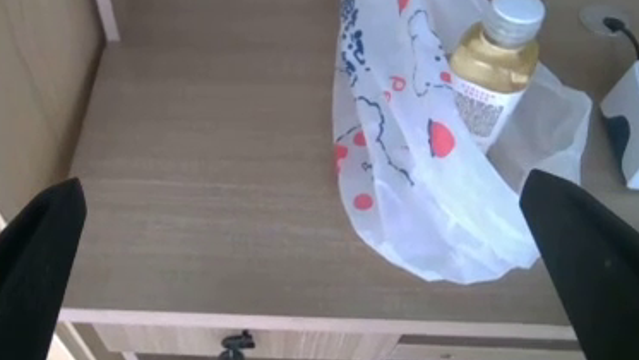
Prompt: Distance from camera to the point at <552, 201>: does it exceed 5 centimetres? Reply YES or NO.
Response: YES.

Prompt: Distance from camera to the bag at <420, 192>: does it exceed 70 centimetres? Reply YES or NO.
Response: NO.

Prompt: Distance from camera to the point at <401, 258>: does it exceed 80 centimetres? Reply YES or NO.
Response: NO.

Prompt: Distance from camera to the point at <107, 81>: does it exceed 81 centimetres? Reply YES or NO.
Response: NO.

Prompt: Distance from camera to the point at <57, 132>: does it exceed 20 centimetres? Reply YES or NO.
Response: YES.

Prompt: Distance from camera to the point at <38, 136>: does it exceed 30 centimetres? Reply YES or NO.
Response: YES.

